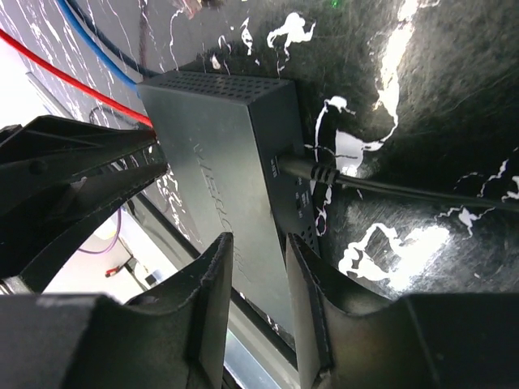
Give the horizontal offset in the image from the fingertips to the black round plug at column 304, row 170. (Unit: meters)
right 0.017 m
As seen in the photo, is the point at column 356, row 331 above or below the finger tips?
below
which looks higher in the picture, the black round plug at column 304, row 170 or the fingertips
the black round plug at column 304, row 170
